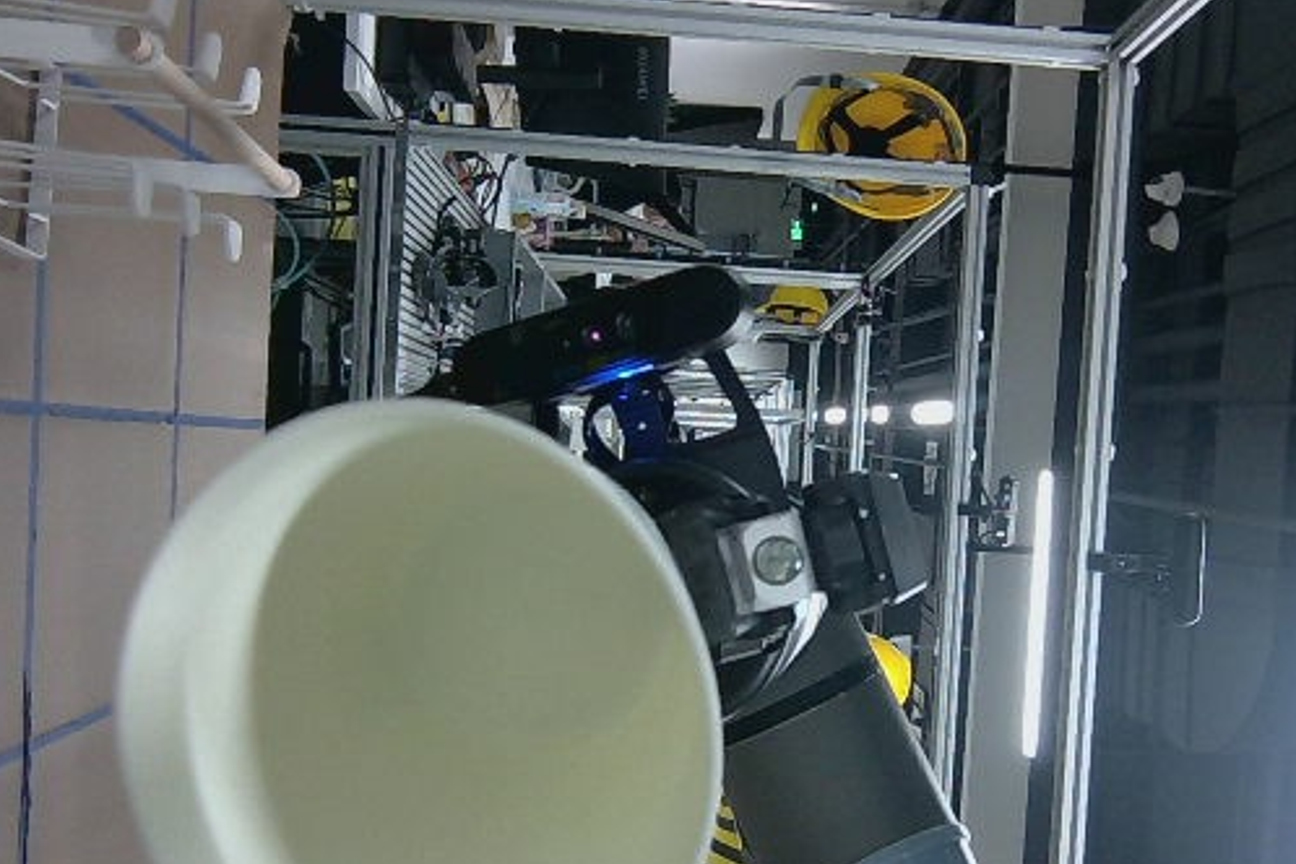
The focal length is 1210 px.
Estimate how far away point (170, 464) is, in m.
1.065
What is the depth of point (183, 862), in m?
0.156
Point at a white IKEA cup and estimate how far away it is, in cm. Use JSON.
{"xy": [420, 698], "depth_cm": 19.5}
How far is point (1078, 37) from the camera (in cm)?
135.3
